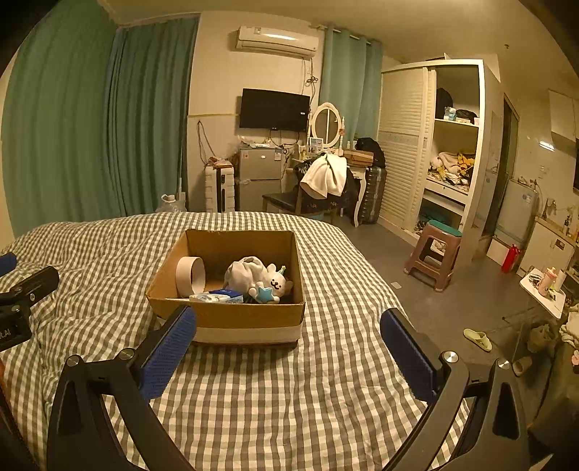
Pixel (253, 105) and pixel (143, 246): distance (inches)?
Roughly 75.5 in.
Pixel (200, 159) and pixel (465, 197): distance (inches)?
Roughly 102.3 in.
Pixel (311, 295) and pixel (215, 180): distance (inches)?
Roughly 61.8 in.
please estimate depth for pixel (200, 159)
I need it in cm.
Roughly 201.7 cm.
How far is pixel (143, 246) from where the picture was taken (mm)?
Roughly 518 mm.
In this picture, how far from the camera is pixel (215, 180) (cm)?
Roughly 173.1 cm.
